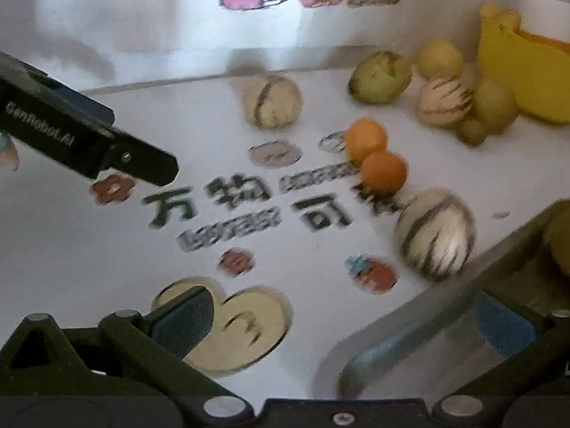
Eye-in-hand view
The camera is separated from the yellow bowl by 0.412 m.
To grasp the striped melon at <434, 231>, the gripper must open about 0.048 m.
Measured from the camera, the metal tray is 0.199 m away.
